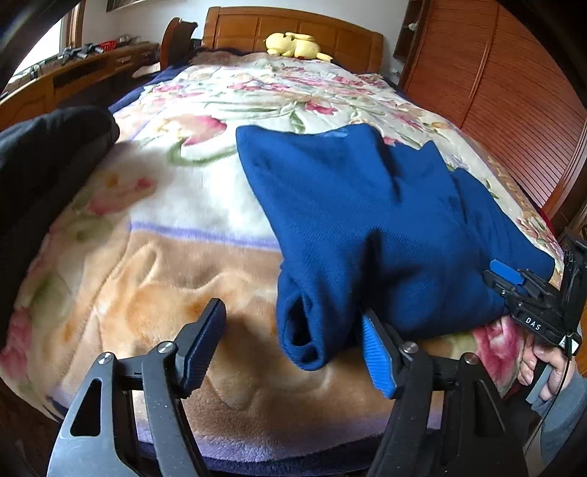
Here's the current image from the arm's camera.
floral blanket (x, y) - (177, 228)
farther target (point (355, 205), point (307, 352)) - point (355, 205)
point (280, 362)–point (187, 238) distance - 11 cm
